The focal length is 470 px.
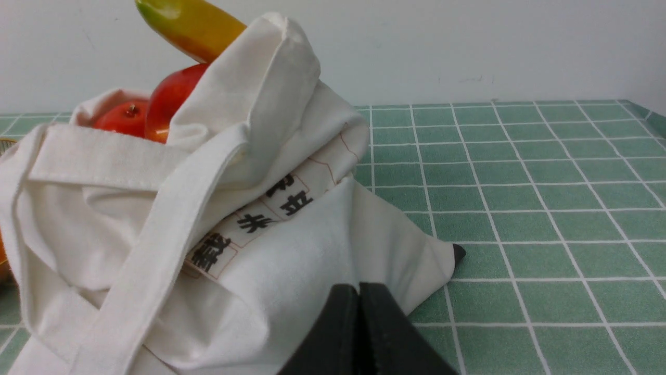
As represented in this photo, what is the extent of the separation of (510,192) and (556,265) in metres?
0.098

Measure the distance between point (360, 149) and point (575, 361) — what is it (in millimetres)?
215

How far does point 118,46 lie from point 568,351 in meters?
0.537

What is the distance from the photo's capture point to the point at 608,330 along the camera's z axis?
0.325m

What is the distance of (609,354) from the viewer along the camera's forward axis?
0.308 m

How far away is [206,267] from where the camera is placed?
19.3 cm

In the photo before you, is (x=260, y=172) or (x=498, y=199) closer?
(x=260, y=172)

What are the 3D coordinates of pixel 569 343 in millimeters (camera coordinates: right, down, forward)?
(157, 101, 316)

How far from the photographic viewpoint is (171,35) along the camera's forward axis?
273mm

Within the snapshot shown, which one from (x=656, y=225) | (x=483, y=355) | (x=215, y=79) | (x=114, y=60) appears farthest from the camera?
(x=114, y=60)

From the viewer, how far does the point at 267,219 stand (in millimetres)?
202

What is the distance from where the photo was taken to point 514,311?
339 mm

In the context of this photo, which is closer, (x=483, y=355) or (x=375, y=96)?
(x=483, y=355)

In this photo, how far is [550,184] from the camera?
465mm

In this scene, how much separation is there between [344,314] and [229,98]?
9.8 centimetres

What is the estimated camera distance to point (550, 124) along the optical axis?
562 mm

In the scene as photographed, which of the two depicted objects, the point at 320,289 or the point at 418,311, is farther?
the point at 418,311

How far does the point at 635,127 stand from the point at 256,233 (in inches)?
21.19

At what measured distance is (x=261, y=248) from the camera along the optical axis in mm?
194

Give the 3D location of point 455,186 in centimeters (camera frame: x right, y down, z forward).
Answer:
(11.9, -0.6, 46.2)

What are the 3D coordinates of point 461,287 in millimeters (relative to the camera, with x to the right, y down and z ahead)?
(97, 72, 357)

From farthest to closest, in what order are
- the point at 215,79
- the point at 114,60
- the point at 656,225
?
the point at 114,60 → the point at 656,225 → the point at 215,79

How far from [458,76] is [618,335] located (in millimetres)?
351
